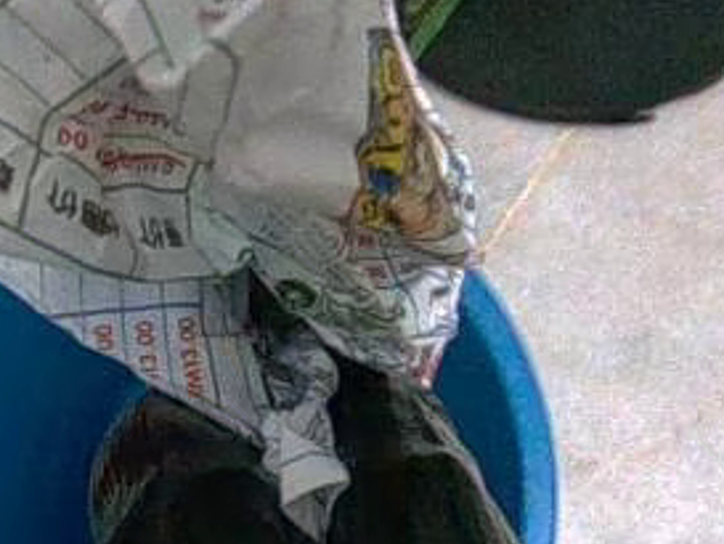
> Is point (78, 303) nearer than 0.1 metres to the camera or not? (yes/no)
yes
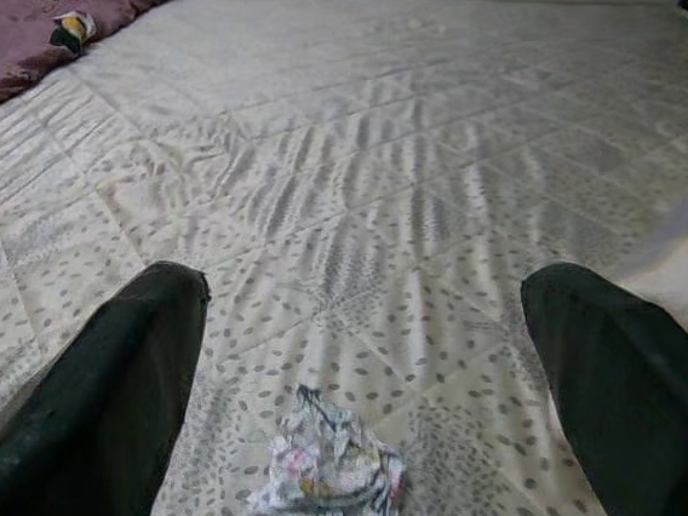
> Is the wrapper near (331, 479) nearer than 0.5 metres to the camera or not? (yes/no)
yes
